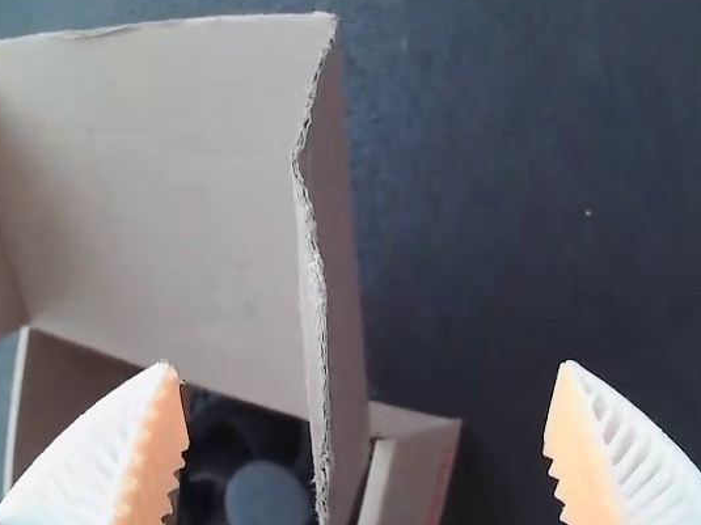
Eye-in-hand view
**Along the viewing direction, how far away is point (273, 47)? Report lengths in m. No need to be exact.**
0.16

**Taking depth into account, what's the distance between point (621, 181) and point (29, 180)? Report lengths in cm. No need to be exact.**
24

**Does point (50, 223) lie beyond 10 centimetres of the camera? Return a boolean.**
true

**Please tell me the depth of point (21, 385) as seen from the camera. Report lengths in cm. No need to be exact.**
28

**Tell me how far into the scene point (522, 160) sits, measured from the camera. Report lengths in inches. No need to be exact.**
12

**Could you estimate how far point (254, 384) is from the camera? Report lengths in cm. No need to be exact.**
23

